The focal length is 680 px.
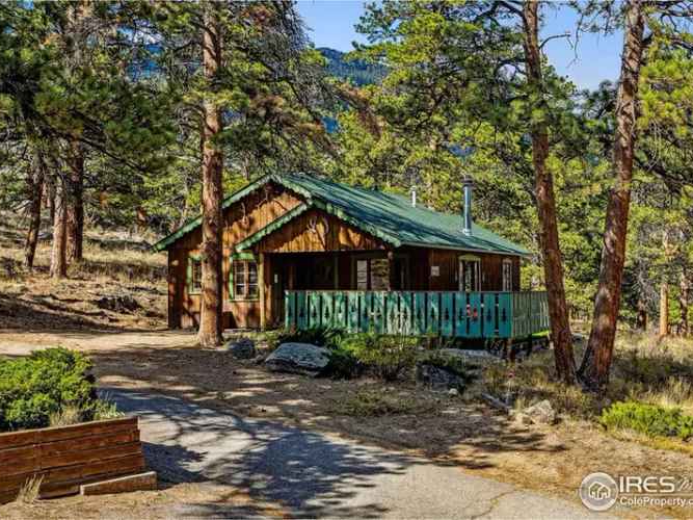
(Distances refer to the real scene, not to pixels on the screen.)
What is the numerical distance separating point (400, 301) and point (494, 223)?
58.2ft

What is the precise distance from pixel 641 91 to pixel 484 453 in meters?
6.51

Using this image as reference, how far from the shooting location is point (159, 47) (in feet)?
55.2

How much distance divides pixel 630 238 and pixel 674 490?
87.1 ft

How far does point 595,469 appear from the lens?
8.91 metres

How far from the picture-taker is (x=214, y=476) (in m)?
7.70

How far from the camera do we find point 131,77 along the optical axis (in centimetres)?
1556

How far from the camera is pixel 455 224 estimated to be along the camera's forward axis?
27.2 m

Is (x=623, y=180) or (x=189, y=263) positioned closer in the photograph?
(x=623, y=180)

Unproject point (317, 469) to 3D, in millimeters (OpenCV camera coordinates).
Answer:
(-347, 2493, 8145)

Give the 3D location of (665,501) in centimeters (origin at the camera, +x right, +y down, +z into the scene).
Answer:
(361, 273, 778)

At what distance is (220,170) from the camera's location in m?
17.7

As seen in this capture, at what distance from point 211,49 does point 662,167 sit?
1080cm

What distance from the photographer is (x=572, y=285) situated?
34019 mm

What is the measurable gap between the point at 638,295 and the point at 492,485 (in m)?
35.1

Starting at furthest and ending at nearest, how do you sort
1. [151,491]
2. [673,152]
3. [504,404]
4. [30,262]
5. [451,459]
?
[30,262]
[673,152]
[504,404]
[451,459]
[151,491]

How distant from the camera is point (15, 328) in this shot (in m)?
19.7

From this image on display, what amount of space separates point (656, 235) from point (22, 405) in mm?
32000

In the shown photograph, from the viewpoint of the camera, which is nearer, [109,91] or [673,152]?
[109,91]

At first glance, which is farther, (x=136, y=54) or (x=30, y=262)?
(x=30, y=262)

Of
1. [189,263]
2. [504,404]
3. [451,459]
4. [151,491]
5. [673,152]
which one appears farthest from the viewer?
[189,263]

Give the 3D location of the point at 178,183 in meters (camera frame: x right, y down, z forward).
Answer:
(-8.46, -3.84, 34.32)

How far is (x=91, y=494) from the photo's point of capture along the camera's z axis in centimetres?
649
